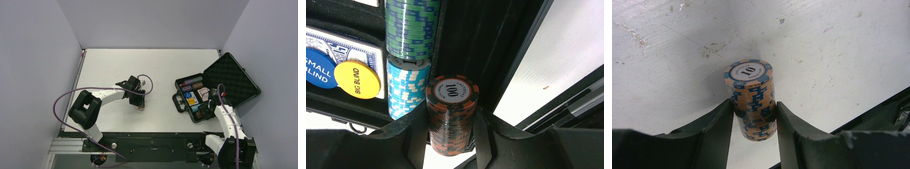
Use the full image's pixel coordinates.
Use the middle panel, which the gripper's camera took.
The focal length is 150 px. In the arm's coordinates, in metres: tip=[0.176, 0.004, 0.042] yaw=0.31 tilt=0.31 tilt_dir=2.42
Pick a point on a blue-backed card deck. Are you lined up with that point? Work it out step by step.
Blue-backed card deck: pixel (345, 45)
Where the gripper would land: (450, 103)
Offset right in the image ~ -0.106 m
Offset up in the image ~ 0.047 m
Image right, in the arm's axes = (cos(yaw), sin(yaw)) = (cos(0.31), sin(0.31)) = (0.952, 0.305)
Image up, in the arm's axes = (-sin(yaw), cos(yaw)) = (-0.305, 0.952)
Move = offset right * image right + offset up * image up = -0.106 * (0.952, 0.305) + 0.047 * (-0.305, 0.952) = (-0.115, 0.012) m
Target = tip + move = (0.176, 0.004) + (-0.115, 0.012) = (0.061, 0.016) m
Distance to move = sqrt((-0.115)**2 + 0.012**2) = 0.116 m
Lined up (within 0.02 m)? 0.116 >= 0.02, so no
